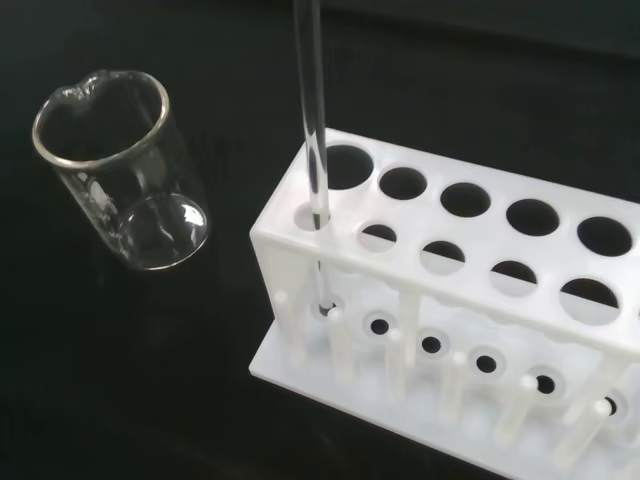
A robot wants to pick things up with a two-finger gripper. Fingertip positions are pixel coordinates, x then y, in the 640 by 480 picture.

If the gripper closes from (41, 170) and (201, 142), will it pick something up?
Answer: Yes

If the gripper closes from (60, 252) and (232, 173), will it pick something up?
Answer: No

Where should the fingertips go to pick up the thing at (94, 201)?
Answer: [[37, 191], [198, 121]]

